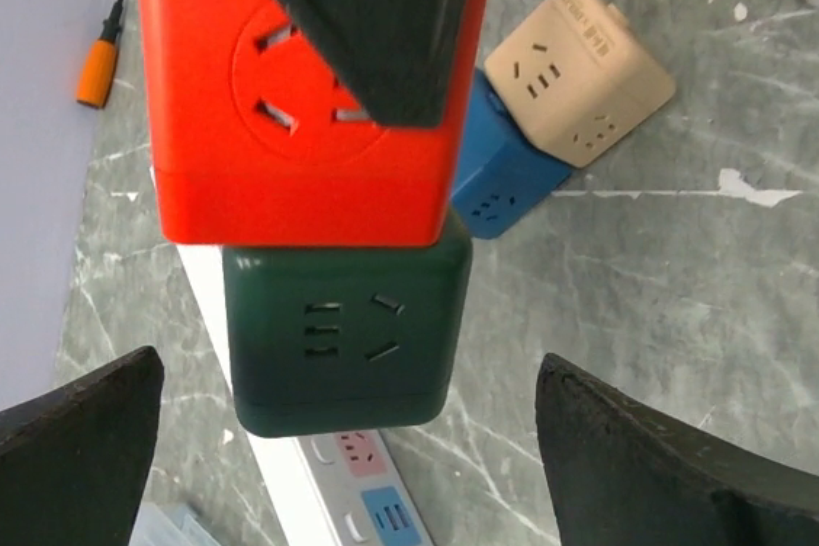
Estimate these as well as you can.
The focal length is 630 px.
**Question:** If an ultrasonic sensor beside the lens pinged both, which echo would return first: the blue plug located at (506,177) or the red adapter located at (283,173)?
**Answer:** the red adapter

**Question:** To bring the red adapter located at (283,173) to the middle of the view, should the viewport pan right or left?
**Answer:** left

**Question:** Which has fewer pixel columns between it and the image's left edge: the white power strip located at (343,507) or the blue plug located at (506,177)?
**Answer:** the white power strip

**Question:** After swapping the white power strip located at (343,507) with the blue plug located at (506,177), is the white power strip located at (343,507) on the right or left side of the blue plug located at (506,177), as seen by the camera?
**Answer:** right

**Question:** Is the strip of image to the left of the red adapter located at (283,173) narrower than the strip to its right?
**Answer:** yes

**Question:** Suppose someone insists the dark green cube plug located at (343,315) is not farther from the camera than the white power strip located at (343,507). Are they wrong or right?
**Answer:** right

